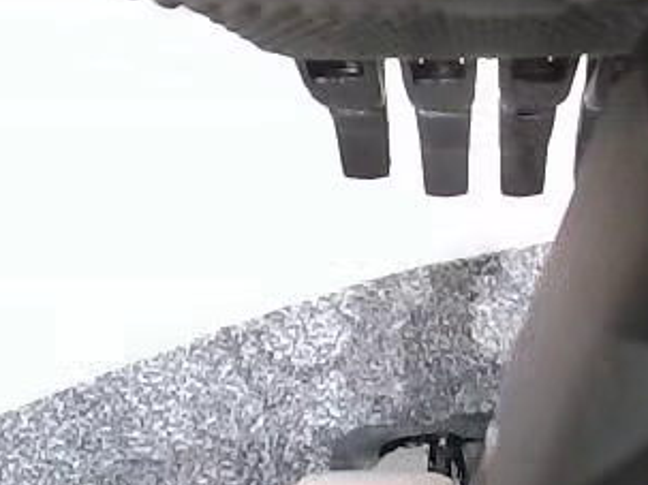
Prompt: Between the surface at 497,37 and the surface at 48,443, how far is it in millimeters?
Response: about 537 millimeters

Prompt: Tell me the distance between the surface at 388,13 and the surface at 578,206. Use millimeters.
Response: about 29 millimeters

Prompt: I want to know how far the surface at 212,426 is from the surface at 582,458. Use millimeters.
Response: about 490 millimeters

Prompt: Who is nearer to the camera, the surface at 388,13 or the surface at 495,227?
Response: the surface at 388,13

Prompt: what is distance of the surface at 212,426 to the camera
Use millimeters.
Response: about 525 millimeters

